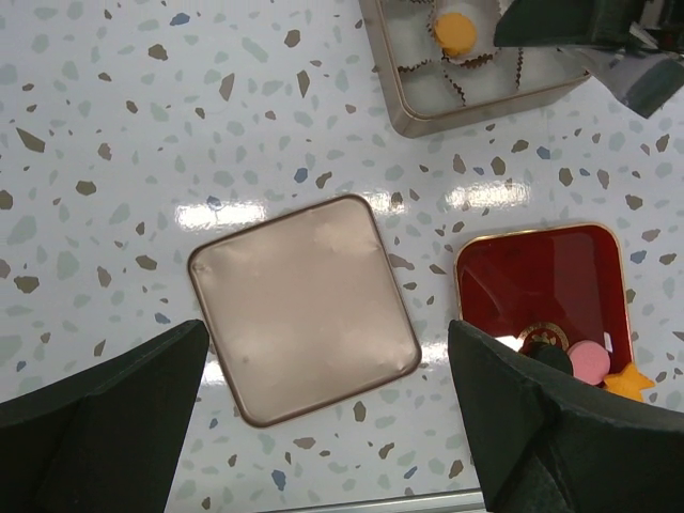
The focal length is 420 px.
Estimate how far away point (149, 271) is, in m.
0.398
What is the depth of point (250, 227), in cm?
40.0
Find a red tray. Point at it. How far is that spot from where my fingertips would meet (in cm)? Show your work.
Where the fingertips would meet: at (325, 329), depth: about 14.8 cm
Red tray: at (532, 285), depth: about 41.7 cm
Ahead = object depth - fingertip depth = 41.7 - 14.8 = 26.9 cm
Right of the fingertips: about 19.3 cm
Down from the fingertips: about 0.2 cm
Total distance = sqrt(ahead^2 + right^2 + down^2) = sqrt(26.9^2 + 19.3^2 + 0.2^2) = 33.1 cm
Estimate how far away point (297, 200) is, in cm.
40.6
